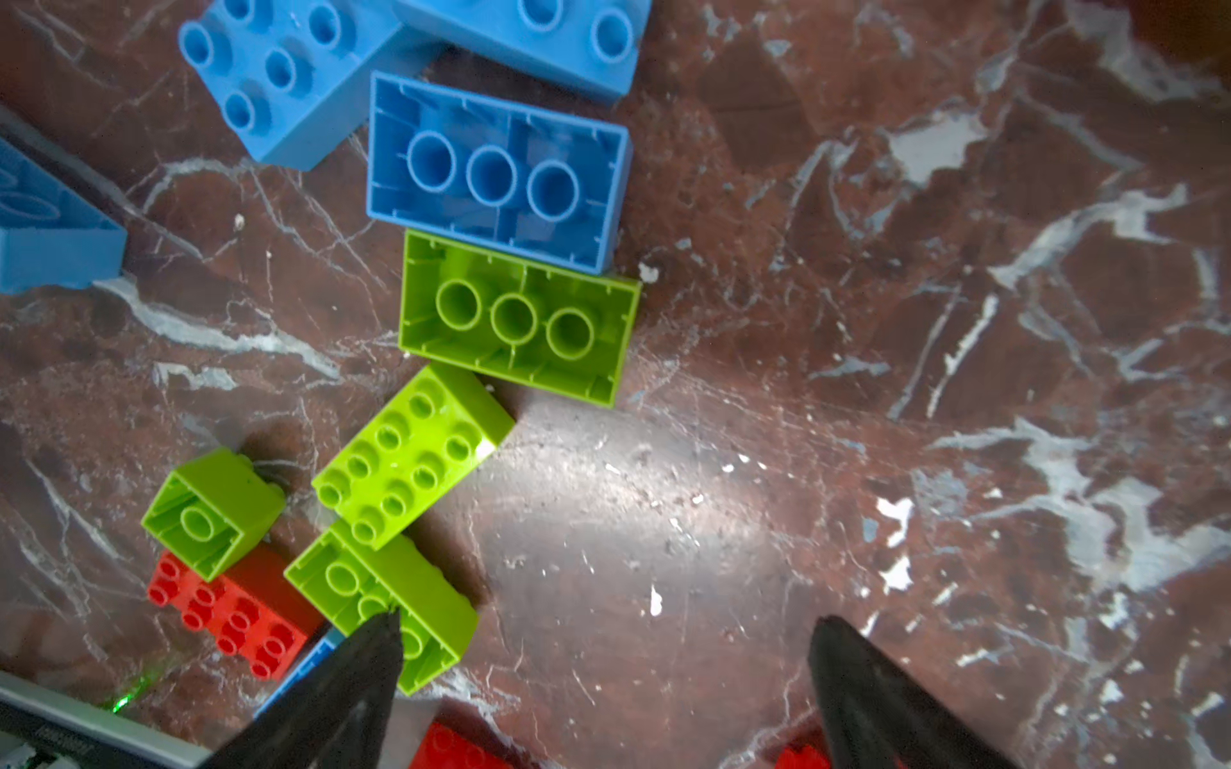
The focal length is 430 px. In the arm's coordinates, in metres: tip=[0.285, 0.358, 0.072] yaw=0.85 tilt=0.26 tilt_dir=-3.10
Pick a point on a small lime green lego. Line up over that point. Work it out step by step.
Small lime green lego: at (215, 508)
Going straight down, the gripper lands at: (626, 487)
Error right in the picture ≈ -0.142 m
Error up in the picture ≈ -0.006 m
Picture right, in the arm's axes = (cos(yaw), sin(yaw)) = (cos(0.85), sin(0.85)) = (0.660, 0.751)
Picture up, in the arm's axes = (-sin(yaw), cos(yaw)) = (-0.751, 0.660)
Move = error right × picture right + error up × picture up = -0.142 × (0.660, 0.751) + (-0.006) × (-0.751, 0.660) = (-0.089, -0.111) m
Target = tip + move = (0.285, 0.358) + (-0.089, -0.111) = (0.196, 0.247) m
Length of the move = √((-0.089)² + (-0.111)²) = 0.142 m
Lined up before the move (within 0.02 m)? 0.142 ≥ 0.02, so no
